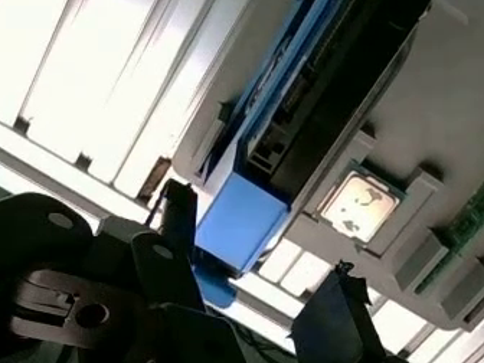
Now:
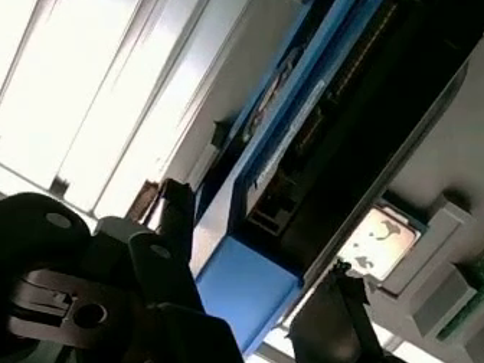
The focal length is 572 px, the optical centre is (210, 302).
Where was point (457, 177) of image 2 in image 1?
[431, 152]
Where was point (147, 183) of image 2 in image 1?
[161, 159]
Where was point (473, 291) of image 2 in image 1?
[445, 250]
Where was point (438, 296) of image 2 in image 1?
[416, 256]
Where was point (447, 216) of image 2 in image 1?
[422, 185]
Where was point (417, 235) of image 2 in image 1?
[396, 201]
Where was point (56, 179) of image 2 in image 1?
[81, 155]
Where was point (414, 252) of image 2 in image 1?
[394, 217]
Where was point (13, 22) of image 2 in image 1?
[46, 17]
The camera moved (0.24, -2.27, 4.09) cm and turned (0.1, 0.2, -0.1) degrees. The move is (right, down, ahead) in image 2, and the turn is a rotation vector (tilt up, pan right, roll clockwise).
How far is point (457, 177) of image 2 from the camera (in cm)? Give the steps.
In image 1: (431, 152)
Lens distortion: small
Without the rotation = (431, 152) rotated by (-0.1, -0.2, 0.1) degrees = (429, 154)
Parallax in x = 429 − 457 = -28 px
Pixels from centre = 429 − 210 = 219 px
Depth = (focal length × move right − pixels from centre × move ahead) / parallax = (572 × 0.24 − 219 × 4.09) / (-28) = (137.28 − 895.71) / (-28) = -758.43 / (-28) = 27.1 cm
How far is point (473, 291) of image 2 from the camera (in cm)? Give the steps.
In image 1: (445, 250)
Lens distortion: small
Without the rotation = (445, 250) rotated by (-0.1, -0.2, 0.1) degrees = (443, 251)
Parallax in y = 251 − 291 = -40 px
Pixels from centre = 251 − 302 = -51 px
Depth = (focal length × move down − pixels from centre × move ahead) / parallax = (572 × (-2.27) − (-51) × 4.09) / (-40) = (-1298.44 − (-208.59)) / (-40) = -1089.85 / (-40) = 27.2 cm
